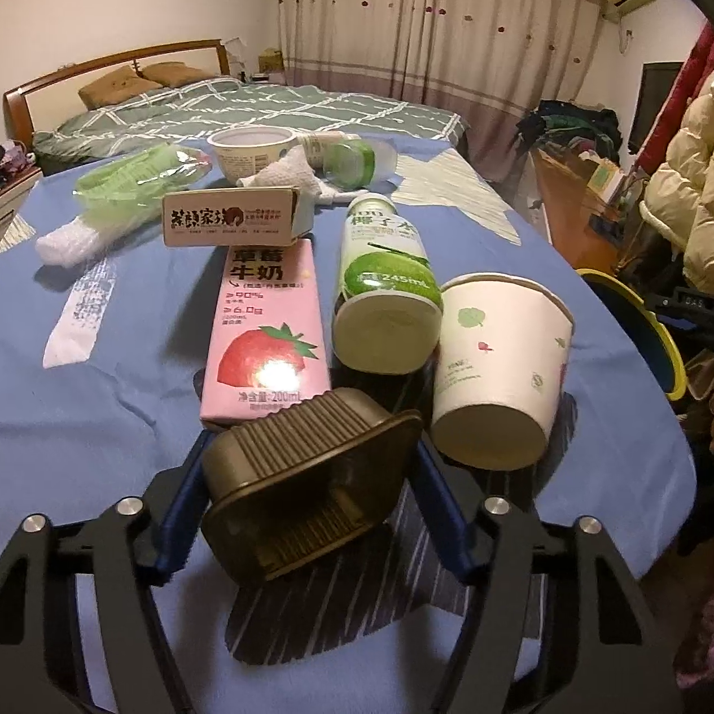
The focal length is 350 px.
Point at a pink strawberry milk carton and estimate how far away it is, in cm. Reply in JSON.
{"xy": [268, 355], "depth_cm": 13.9}
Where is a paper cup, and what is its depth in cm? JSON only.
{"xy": [507, 330], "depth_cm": 13.8}
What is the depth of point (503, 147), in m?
2.19
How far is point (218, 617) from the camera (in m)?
0.10
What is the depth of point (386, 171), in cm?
34.7
